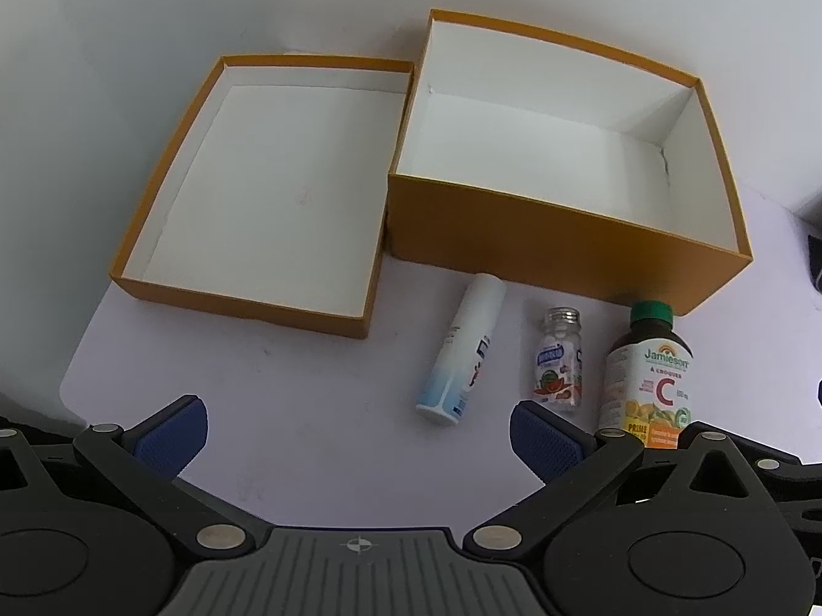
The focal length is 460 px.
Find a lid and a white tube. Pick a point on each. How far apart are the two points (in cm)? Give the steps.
Lid: at (644, 310), depth ≈ 34.4 cm
White tube: at (441, 402), depth ≈ 33.2 cm
Difference in the image plane ≈ 19.5 cm
Depth difference = 34.4 − 33.2 = 1.2 cm
Distance = √(difference in the image plane² + depth difference²) = √(19.5² + 1.2²) = 19.5 cm
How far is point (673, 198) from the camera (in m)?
0.425
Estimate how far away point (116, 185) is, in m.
0.867
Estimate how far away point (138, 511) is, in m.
0.063
